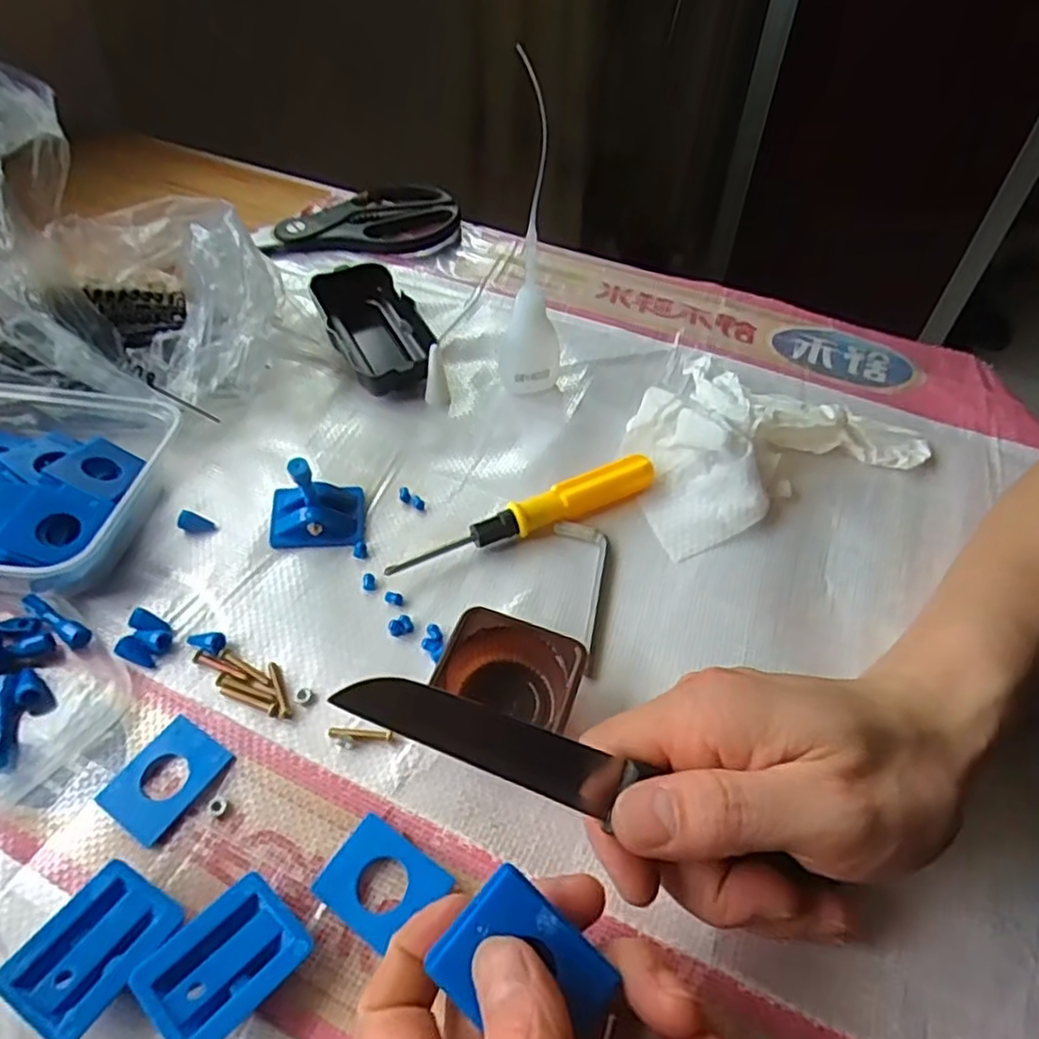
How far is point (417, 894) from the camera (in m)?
0.239
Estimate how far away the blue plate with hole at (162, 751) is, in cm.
26.6
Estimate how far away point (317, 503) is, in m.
0.318
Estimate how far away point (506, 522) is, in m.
0.337
